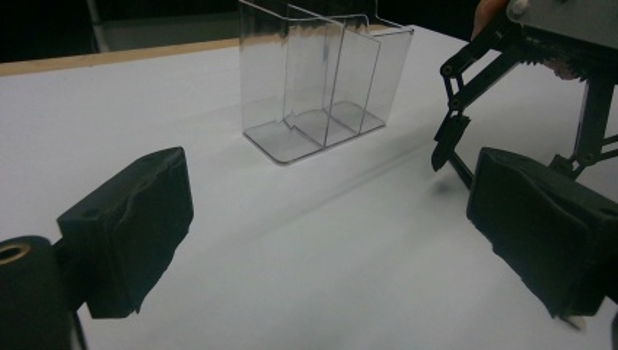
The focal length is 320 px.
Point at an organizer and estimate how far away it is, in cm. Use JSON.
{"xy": [322, 63], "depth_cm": 20.5}
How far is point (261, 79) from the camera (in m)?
0.215
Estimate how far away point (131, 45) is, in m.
1.456
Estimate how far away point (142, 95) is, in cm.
30.2
